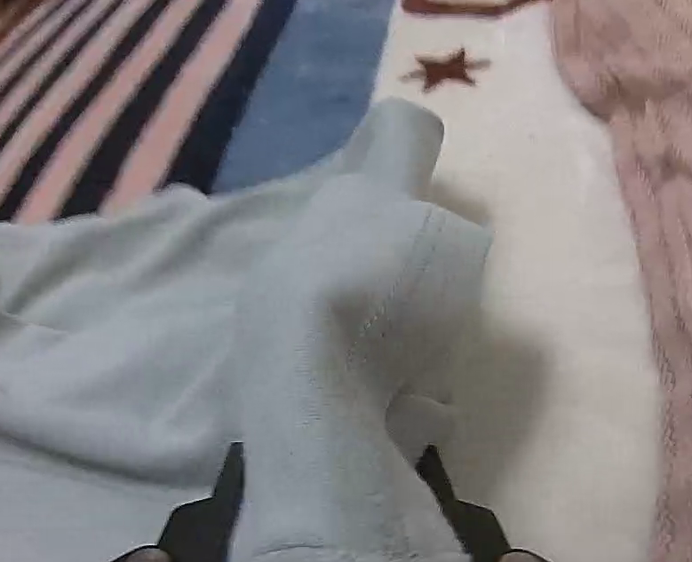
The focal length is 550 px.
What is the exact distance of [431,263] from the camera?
4.50 inches

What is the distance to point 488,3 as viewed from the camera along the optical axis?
27.3 centimetres

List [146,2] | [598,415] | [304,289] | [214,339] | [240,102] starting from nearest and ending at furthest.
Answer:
1. [304,289]
2. [598,415]
3. [214,339]
4. [240,102]
5. [146,2]

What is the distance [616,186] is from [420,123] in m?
0.08

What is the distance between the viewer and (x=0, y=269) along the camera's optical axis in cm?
20.6

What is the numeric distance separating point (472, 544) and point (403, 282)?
0.05 metres

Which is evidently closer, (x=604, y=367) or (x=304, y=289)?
(x=304, y=289)

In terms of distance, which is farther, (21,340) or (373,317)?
(21,340)

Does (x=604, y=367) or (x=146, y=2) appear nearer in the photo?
(x=604, y=367)

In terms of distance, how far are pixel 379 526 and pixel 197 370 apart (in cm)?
9.3

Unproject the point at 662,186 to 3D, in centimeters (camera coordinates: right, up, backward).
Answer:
(9.8, 3.1, -14.8)

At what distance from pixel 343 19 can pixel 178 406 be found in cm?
25.2

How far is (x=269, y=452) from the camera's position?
0.09m

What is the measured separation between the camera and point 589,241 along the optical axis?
0.17 meters

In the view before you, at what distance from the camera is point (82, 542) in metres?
0.13

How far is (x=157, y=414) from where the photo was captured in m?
0.15

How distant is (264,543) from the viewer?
7.1cm

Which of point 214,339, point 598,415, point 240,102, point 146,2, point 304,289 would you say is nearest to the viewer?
point 304,289

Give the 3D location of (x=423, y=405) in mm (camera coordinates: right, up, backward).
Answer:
(18, -28, -122)

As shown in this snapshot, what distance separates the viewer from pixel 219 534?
0.269 feet

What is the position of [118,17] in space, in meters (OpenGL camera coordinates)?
(-0.203, 0.244, -0.427)

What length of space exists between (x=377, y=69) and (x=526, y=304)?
6.09 inches

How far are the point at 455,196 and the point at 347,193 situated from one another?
0.07 meters
